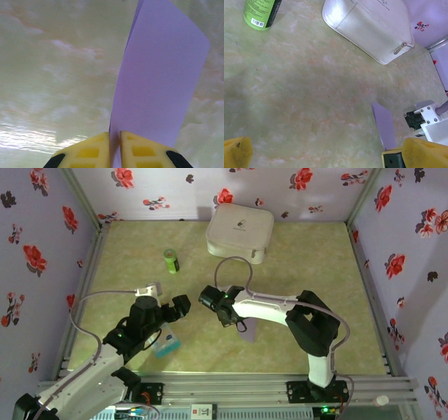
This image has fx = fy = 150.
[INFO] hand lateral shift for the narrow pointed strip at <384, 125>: Right by 133mm
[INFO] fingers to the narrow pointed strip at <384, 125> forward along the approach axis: 200mm
